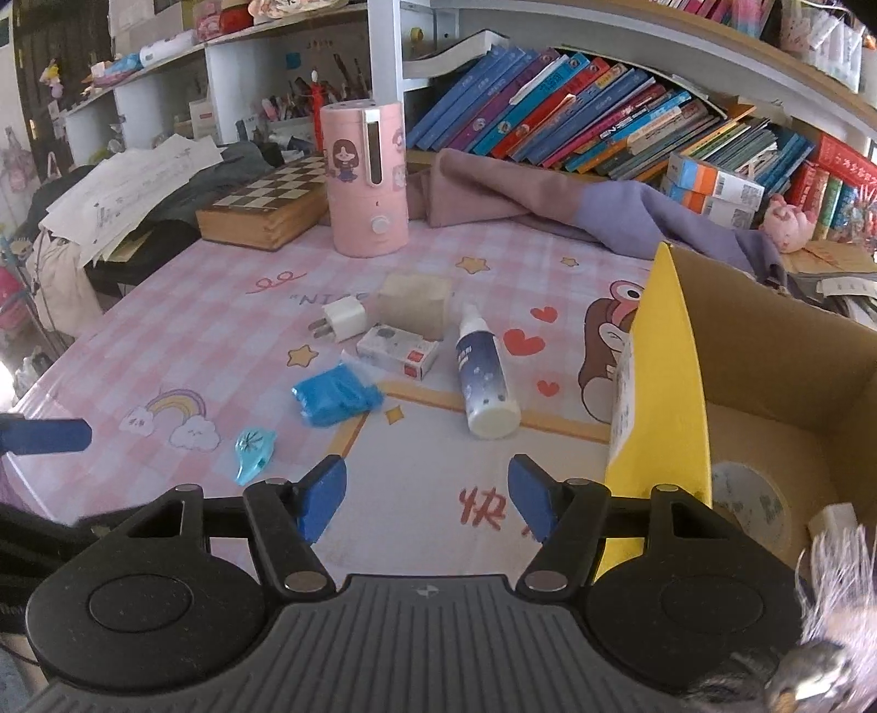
Give me the depth of the blue plastic packet at column 330, row 397. Answer in a sentence.
The distance between the camera and the blue plastic packet at column 330, row 397 comes out to 10.6 in.
Give me the depth of the pink cylinder holder. Answer in a sentence.
The distance between the camera and the pink cylinder holder comes out to 13.3 in.
Give me the depth of the chessboard box at column 263, row 228. Answer in a sentence.
The distance between the camera and the chessboard box at column 263, row 228 comes out to 17.2 in.
Give me the depth of the yellow cardboard box at column 732, row 369. Answer in a sentence.
The distance between the camera and the yellow cardboard box at column 732, row 369 comes out to 9.8 in.
4 in of clearance, enough for the blue plastic packet at column 330, row 397? Write 1 for yes and 0 for no.
1
